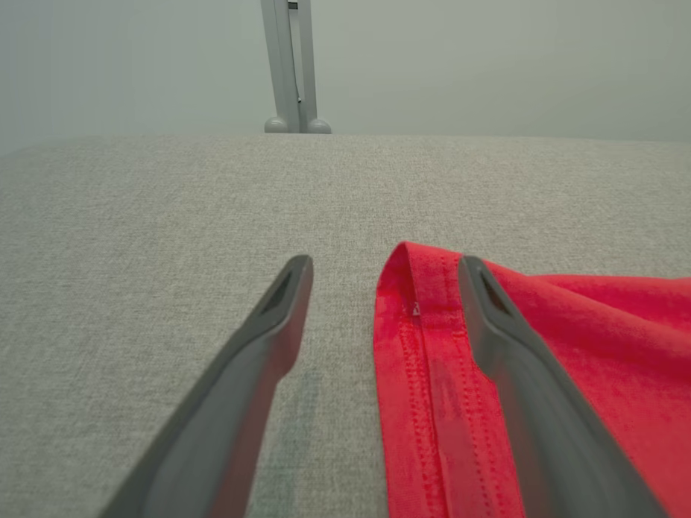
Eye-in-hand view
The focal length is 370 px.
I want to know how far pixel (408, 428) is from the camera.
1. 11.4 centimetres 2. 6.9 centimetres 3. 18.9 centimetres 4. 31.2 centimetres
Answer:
1. 11.4 centimetres
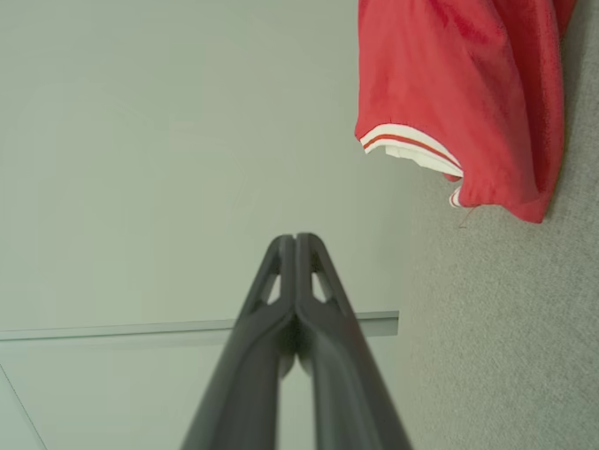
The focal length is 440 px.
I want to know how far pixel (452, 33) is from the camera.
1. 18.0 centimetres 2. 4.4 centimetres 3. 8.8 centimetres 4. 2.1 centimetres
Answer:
1. 18.0 centimetres
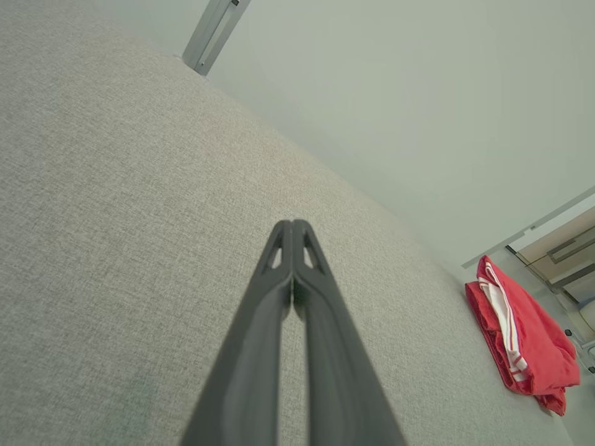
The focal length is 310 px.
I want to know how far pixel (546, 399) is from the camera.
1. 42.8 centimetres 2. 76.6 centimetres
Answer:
1. 42.8 centimetres
